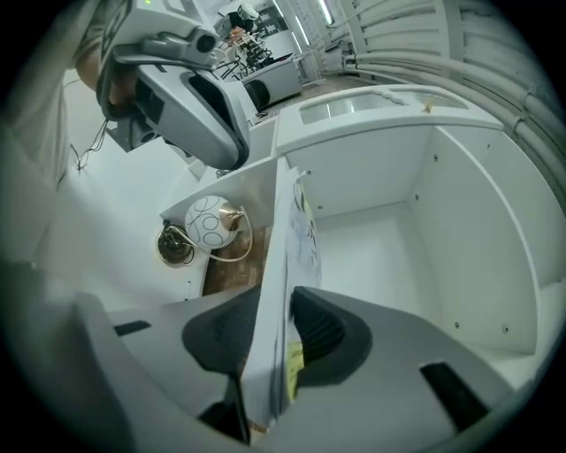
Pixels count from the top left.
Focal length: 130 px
[INFO] camera depth of point 189,165: 538 mm
[INFO] camera depth of point 392,269: 264 mm
[INFO] camera depth of point 161,228: 409 mm
[INFO] camera depth of point 286,136: 230 mm
[INFO] camera depth of point 267,142: 457 mm
